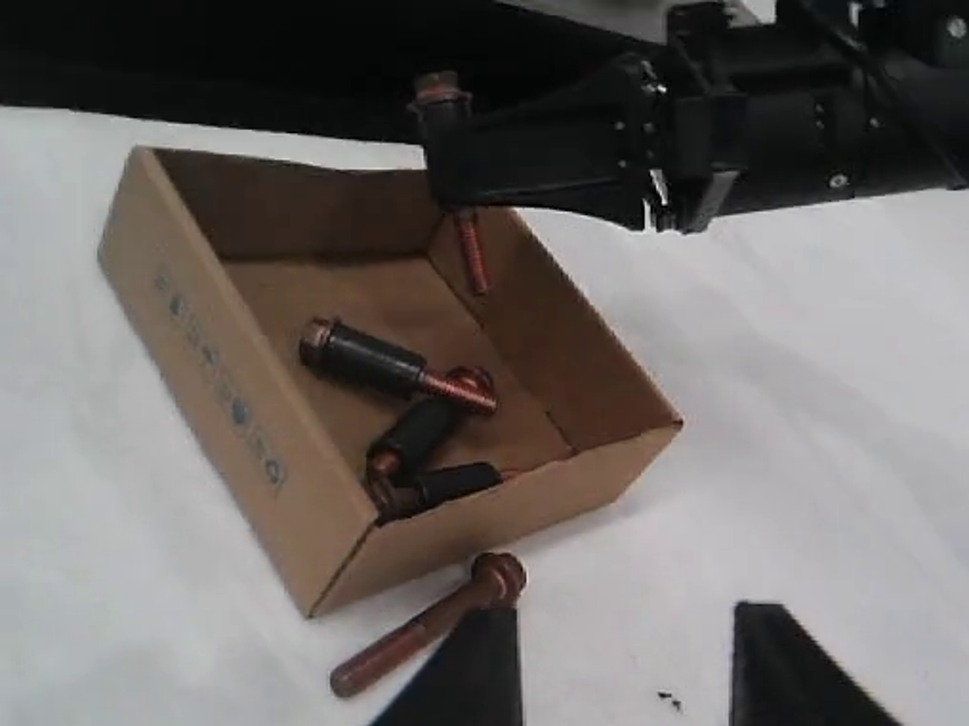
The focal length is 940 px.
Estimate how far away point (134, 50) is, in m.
0.42
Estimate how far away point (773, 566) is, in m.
0.42
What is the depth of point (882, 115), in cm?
28.6
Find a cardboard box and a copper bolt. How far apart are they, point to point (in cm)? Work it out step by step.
Cardboard box: at (193, 252), depth ≈ 28.2 cm
Copper bolt: at (498, 576), depth ≈ 31.0 cm
Gap across the image ≈ 13.4 cm
Depth gap = 31.0 − 28.2 = 2.8 cm
Total distance = √(gap across the image² + depth gap²) = √(13.4² + 2.8²) = 13.7 cm
